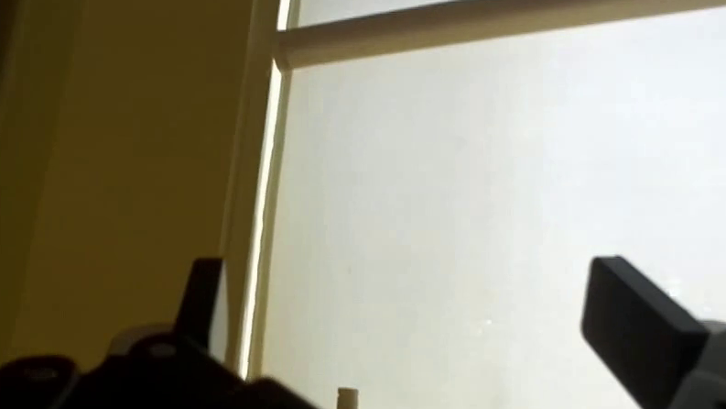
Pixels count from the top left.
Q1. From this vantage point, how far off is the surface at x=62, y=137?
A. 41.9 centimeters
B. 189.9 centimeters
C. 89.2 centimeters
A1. A.

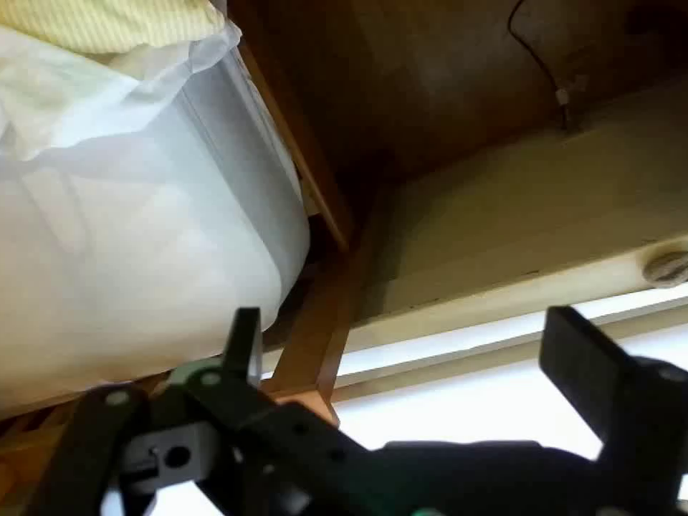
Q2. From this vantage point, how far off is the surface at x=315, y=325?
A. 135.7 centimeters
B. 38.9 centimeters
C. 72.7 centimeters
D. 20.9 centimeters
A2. C.

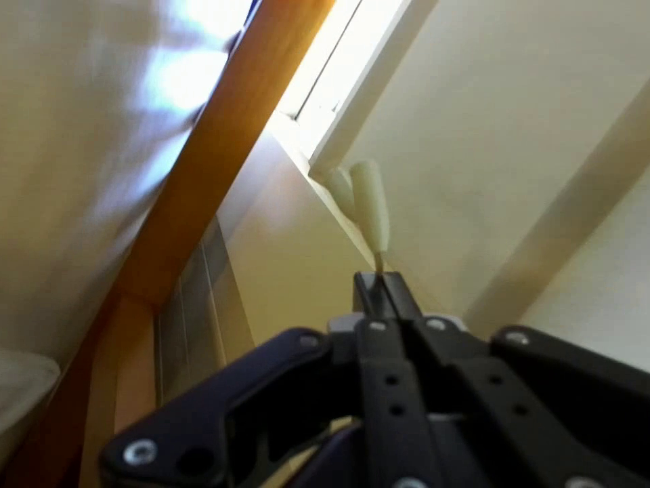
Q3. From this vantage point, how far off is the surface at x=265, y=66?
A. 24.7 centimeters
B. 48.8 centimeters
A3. B.

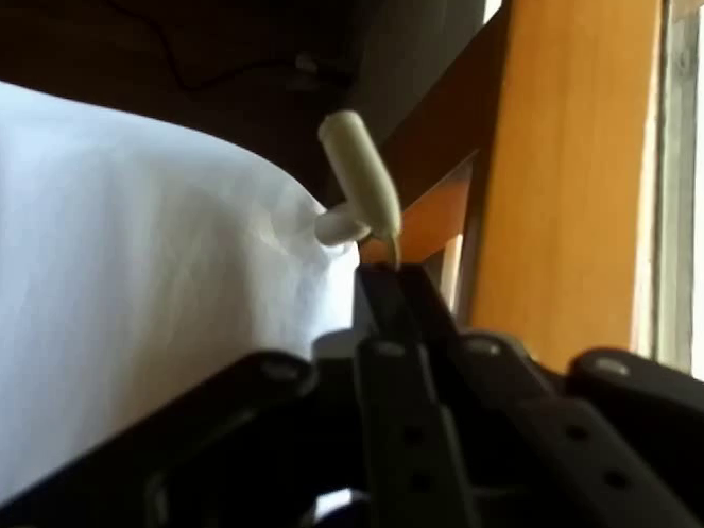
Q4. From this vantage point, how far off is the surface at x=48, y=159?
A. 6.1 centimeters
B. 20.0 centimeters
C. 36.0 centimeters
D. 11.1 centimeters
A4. C.

